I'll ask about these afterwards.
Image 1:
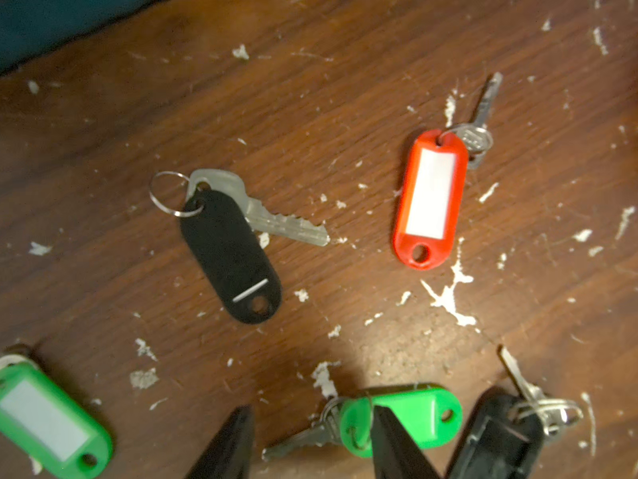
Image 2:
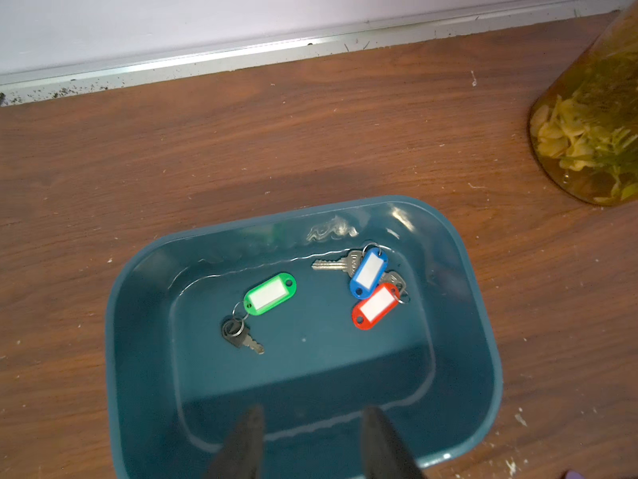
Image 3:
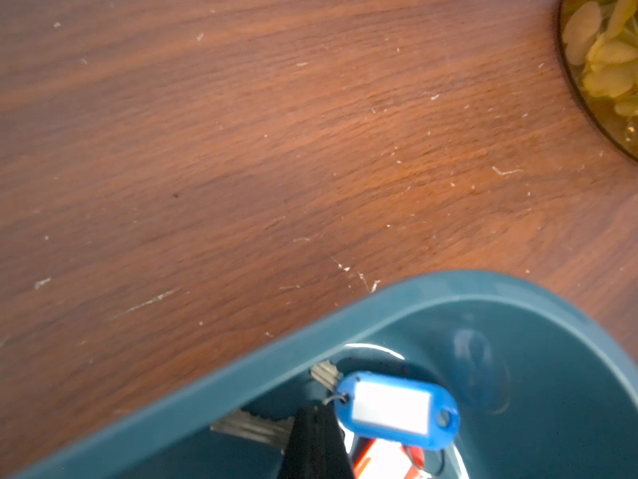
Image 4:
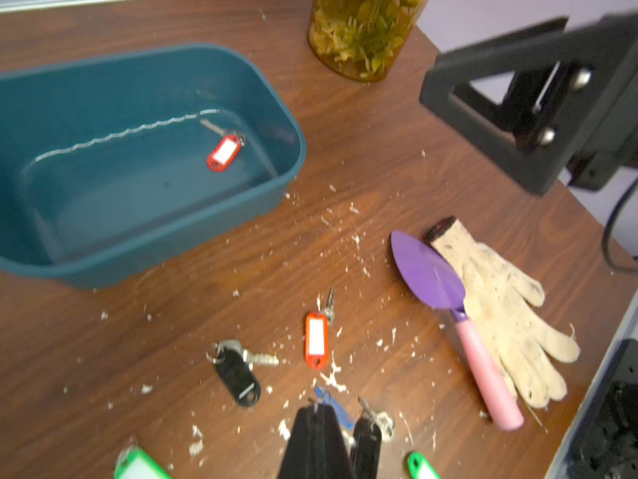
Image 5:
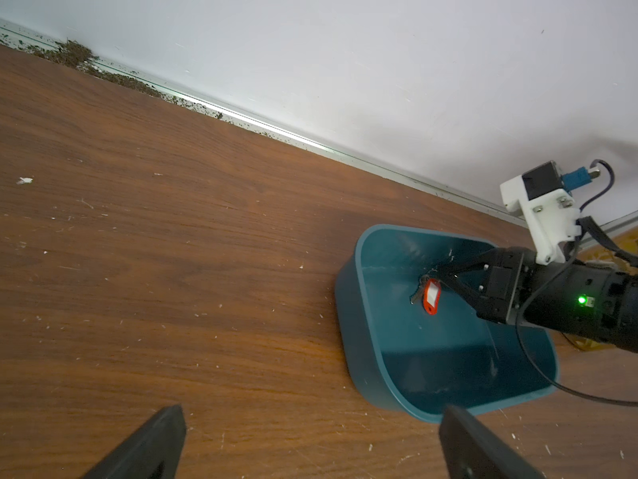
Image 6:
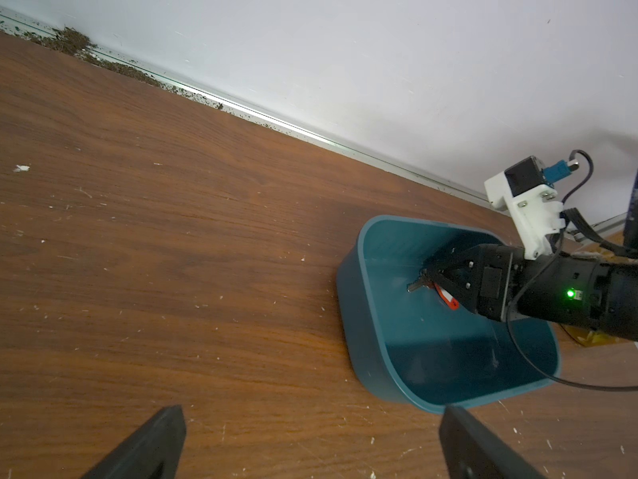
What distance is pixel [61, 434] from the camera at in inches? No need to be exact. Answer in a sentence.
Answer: The camera depth at pixel [61, 434] is 6 inches.
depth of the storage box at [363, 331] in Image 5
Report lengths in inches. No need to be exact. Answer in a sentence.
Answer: The depth of the storage box at [363, 331] in Image 5 is 8 inches.
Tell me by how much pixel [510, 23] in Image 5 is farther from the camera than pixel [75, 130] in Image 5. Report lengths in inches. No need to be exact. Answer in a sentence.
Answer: Pixel [510, 23] in Image 5 is more remote from the camera than pixel [75, 130] in Image 5 by 2 inches.
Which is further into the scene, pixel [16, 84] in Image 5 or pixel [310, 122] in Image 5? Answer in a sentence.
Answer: For pixel [16, 84] in Image 5 versus pixel [310, 122] in Image 5, the deeper object is pixel [310, 122] in Image 5.
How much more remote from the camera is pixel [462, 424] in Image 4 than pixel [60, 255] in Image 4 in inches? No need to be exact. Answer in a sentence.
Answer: Behind pixel [60, 255] in Image 4, at a greater camera distance, sits pixel [462, 424] in Image 4, by 2 inches.
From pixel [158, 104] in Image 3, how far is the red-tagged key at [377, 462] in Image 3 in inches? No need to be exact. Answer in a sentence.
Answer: The estimated distance from the red-tagged key at [377, 462] in Image 3 to pixel [158, 104] in Image 3 is 6 inches.
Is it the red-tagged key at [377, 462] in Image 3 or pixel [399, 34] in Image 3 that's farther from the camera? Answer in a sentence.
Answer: Of the red-tagged key at [377, 462] in Image 3 and pixel [399, 34] in Image 3, the one sitting further away is pixel [399, 34] in Image 3.
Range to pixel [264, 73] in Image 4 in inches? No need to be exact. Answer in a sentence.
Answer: The distance from the camera to pixel [264, 73] in Image 4 is 15 inches.
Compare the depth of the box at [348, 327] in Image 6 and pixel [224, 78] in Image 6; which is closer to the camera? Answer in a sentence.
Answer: When the box at [348, 327] in Image 6 and pixel [224, 78] in Image 6 are compared by distance to the camera, the closer is the box at [348, 327] in Image 6.
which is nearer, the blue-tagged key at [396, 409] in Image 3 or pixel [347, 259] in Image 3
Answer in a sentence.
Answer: From the camera's viewpoint, the closer of the blue-tagged key at [396, 409] in Image 3 and pixel [347, 259] in Image 3 is the blue-tagged key at [396, 409] in Image 3.
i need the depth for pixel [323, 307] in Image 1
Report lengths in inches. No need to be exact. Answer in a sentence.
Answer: The distance from the camera to pixel [323, 307] in Image 1 is 4 inches.
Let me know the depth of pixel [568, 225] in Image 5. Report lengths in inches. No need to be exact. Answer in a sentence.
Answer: Seen from the camera, pixel [568, 225] in Image 5 lies at a depth of 10 inches.
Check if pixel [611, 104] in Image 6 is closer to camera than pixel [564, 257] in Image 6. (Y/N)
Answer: N.
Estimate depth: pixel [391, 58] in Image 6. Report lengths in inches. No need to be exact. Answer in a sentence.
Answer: Pixel [391, 58] in Image 6 sits 13 inches from the camera.
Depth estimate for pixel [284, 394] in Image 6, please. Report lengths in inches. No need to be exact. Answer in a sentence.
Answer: Seen from the camera, pixel [284, 394] in Image 6 lies at a depth of 8 inches.
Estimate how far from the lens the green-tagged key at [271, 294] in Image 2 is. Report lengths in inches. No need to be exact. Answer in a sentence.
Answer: The camera is separated from the green-tagged key at [271, 294] in Image 2 by 9 inches.
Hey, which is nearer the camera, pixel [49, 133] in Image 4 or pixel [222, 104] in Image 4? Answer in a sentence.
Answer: The nearer to the camera, of pixel [49, 133] in Image 4 and pixel [222, 104] in Image 4, is pixel [49, 133] in Image 4.
